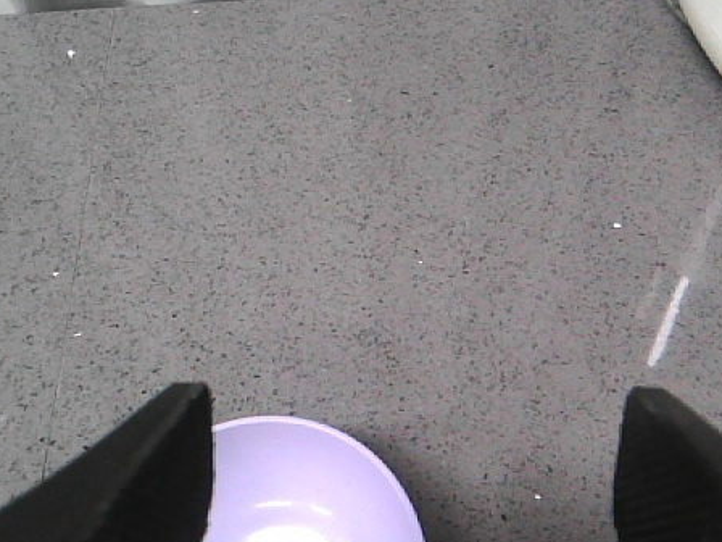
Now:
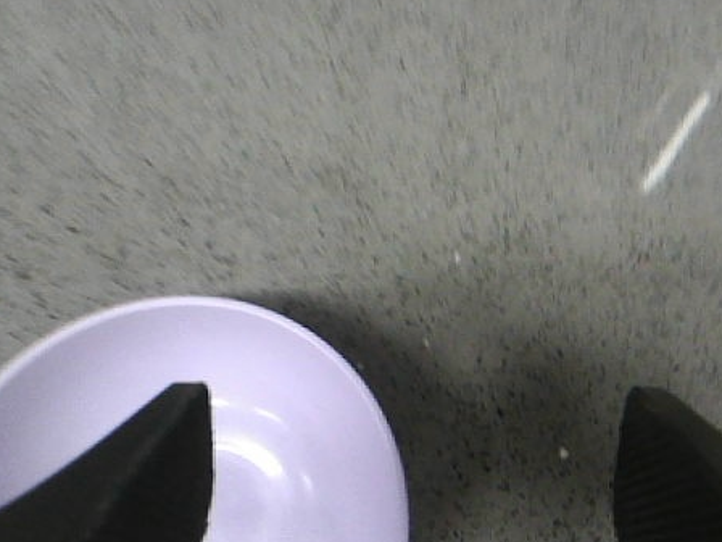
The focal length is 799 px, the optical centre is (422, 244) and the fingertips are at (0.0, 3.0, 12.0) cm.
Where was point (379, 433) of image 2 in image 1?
[405, 509]
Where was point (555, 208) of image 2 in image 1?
[539, 356]
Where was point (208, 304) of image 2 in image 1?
[279, 419]
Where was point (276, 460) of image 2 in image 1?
out of view
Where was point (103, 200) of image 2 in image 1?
[197, 362]
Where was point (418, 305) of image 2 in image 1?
[435, 433]
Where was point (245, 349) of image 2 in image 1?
[305, 456]
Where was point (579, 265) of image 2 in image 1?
[561, 398]
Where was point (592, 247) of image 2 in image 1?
[570, 384]
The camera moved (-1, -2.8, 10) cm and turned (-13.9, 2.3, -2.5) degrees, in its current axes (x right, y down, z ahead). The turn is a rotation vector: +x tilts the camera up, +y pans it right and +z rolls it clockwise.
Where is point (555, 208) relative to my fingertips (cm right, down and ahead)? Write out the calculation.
Same point in image 1: (539, 356)
Lens distortion: small
Without the rotation = (539, 356) rotated by (13.9, -2.3, 2.5) degrees = (505, 165)
Parallax in x = 505 - 555 = -50 px
Pixels from centre = 505 - 422 = 83 px
Depth = (focal length * move right - pixels from centre * move ahead) / parallax = (799 * (-1) - 83 * 10) / (-50) = (-799 - 830) / (-50) = -1629 / (-50) = 32.6 cm
Right of the camera = (x - centre x) * depth / focal length = (555 - 422) * 32.6 / 799 = 5.4 cm
Down from the camera = (y - centre y) * depth / focal length = (208 - 244) * 32.6 / 799 = -1.5 cm
From the fingertips = (right, down, depth) - fingertips = (5.4, -1.5, 32.6) - (0.0, 3.0, 12.0) = (5.4, -4.5, 20.6) cm
Between the fingers? no
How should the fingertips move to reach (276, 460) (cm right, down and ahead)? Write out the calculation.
Same point in image 1: out of view, so can't triangulate
Depth by eye: about 27.2 cm
Right of the camera = (x - centre x) * depth / focal length = (276 - 422) * 27.2 / 799 = -5.0 cm
Down from the camera = (y - centre y) * depth / focal length = (460 - 244) * 27.2 / 799 = 7.4 cm
From the fingertips = (right, down, depth) - fingertips = (-5.0, 7.4, 27.2) - (0.0, 3.0, 12.0) = (-5.0, 4.4, 15.2) cm
Between the fingers? no
